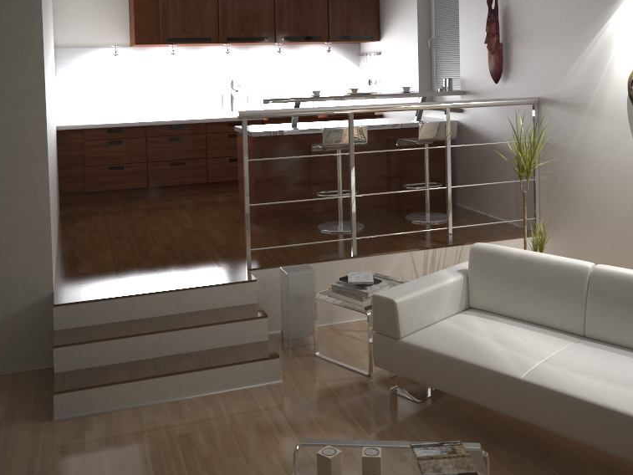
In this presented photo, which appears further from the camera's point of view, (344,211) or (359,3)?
(359,3)

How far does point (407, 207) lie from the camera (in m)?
6.71

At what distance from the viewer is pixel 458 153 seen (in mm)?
6717

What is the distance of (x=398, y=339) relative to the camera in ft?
12.9

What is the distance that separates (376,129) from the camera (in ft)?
21.1

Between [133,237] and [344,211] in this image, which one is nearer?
[133,237]

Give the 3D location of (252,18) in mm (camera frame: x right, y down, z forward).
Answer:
(-691, -2306, 7543)

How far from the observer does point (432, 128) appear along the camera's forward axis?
594cm

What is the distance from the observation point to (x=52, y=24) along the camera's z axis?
700 cm

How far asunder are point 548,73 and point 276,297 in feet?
8.39

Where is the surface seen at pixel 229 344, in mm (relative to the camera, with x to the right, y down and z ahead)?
(-510, 614, 4520)

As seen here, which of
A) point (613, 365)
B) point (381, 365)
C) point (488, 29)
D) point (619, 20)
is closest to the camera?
point (613, 365)

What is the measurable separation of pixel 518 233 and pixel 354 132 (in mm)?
1479

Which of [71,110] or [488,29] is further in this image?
[71,110]

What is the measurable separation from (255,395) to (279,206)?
2.34 meters

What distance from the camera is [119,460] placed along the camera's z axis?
3640mm

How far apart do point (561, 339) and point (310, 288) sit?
5.34ft

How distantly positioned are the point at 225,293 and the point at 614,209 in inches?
102

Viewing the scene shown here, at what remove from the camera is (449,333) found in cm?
392

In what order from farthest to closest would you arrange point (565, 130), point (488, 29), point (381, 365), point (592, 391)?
point (488, 29)
point (565, 130)
point (381, 365)
point (592, 391)

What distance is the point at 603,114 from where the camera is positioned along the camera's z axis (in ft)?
15.8

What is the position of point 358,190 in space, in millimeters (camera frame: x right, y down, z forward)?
(370, -417, 6515)

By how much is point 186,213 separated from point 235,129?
902 mm
